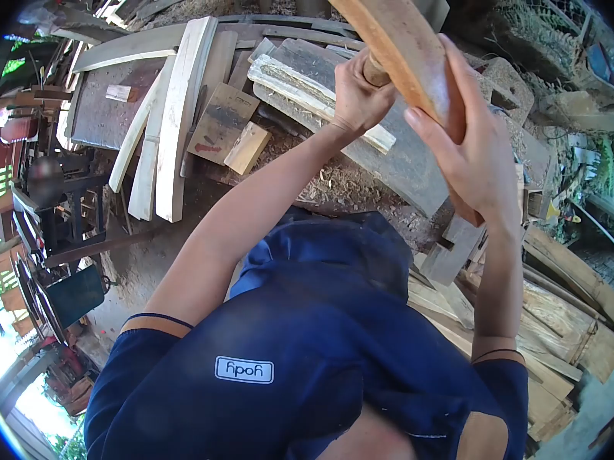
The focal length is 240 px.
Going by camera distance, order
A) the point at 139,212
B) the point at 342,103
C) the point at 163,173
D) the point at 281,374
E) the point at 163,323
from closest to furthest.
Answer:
the point at 281,374, the point at 163,323, the point at 342,103, the point at 163,173, the point at 139,212

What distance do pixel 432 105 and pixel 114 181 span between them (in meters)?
0.954

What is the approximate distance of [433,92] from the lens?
5.56 inches

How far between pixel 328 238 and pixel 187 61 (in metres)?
0.583

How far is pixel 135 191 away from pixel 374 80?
30.85 inches

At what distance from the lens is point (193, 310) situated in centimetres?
17.5

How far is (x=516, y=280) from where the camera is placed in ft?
0.569

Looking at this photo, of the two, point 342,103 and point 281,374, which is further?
point 342,103

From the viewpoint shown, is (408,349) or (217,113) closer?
(408,349)

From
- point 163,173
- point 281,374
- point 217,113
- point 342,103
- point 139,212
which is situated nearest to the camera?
point 281,374

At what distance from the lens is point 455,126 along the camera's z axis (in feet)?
0.502

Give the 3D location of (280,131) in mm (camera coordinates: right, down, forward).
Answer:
(-68, -247, 555)

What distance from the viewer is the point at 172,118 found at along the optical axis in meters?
0.512

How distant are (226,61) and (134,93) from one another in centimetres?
41.7

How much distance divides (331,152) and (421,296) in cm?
104.9

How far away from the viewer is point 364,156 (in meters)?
0.421

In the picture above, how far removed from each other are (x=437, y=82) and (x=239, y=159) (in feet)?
1.658

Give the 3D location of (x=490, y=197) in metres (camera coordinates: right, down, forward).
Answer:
(0.150, -0.027, 0.149)

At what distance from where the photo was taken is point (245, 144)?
1.773 ft

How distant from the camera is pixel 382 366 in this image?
138 mm

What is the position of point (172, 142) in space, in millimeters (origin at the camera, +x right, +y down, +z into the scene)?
(-367, -239, 538)

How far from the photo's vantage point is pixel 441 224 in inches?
22.47

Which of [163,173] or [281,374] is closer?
[281,374]
